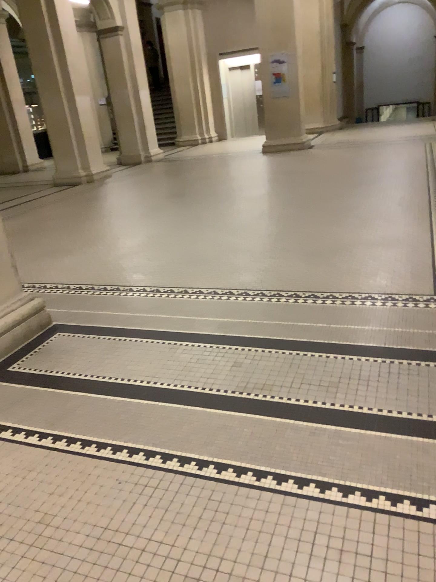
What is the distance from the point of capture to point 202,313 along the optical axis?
333 cm

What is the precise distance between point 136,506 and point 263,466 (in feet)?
1.65

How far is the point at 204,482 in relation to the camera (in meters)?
1.84

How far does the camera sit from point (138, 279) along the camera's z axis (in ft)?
13.4

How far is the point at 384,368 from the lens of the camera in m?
2.40

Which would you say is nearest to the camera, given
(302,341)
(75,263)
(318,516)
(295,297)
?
(318,516)

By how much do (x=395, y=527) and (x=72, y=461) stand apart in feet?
4.23

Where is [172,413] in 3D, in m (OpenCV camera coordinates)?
(-0.21, 0.61, 2.28)

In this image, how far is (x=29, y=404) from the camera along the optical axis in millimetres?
2506

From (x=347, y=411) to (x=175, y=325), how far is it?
1.40 metres

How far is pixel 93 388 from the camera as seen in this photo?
2.58 metres

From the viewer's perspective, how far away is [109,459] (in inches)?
79.9

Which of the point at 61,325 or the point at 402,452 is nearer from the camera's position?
the point at 402,452

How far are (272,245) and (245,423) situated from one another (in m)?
2.59

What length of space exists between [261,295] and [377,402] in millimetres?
1455

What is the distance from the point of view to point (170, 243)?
4902 millimetres

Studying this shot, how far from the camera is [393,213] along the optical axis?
4973mm

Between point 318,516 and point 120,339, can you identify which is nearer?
point 318,516

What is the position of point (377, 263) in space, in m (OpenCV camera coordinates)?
(1.27, -0.17, 3.81)

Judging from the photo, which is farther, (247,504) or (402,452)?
(402,452)

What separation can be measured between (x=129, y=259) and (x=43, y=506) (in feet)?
9.75

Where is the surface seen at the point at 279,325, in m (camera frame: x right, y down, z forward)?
(0.39, 0.25, 3.02)

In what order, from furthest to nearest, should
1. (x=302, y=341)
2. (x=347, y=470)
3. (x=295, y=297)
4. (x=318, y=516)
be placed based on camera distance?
(x=295, y=297)
(x=302, y=341)
(x=347, y=470)
(x=318, y=516)
